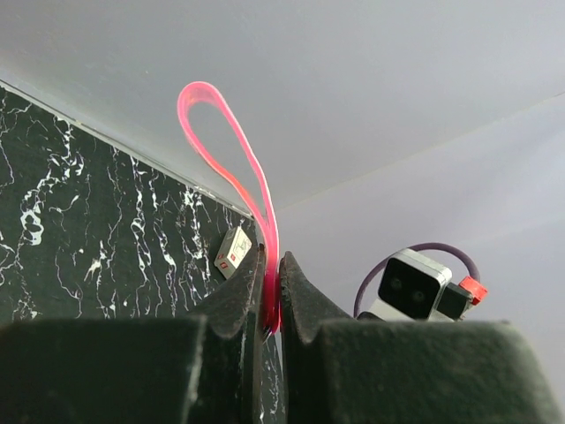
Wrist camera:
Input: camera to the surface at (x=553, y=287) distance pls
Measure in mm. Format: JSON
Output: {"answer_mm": 625}
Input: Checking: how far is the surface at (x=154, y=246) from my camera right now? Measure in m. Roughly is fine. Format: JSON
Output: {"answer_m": 0.56}
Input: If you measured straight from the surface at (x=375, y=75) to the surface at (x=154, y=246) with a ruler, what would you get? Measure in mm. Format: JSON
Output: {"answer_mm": 470}
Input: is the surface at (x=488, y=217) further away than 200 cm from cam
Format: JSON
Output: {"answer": false}
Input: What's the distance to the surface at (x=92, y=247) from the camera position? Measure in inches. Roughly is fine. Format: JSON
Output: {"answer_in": 18}
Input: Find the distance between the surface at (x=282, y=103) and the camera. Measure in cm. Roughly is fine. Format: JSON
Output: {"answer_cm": 62}
